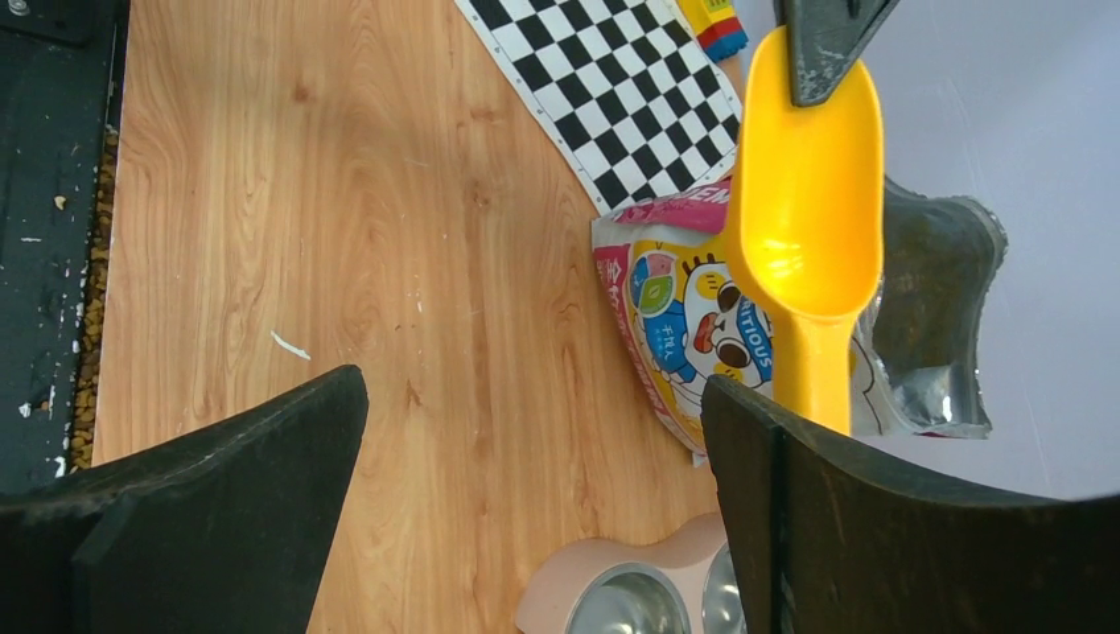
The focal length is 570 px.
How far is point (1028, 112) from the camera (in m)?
0.55
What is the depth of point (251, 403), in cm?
39.5
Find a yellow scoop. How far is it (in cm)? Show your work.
Location: (803, 234)
Edge pixels: (728, 216), (881, 240)
Apparent span = √((881 − 728)² + (240 − 216)²) = 155 px
Physical span ≈ 5.8 cm
Distance from the camera = focal length × physical span ÷ apparent span = 570 × 5.8 ÷ 155 = 21.3 cm
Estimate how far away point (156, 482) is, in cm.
7.8
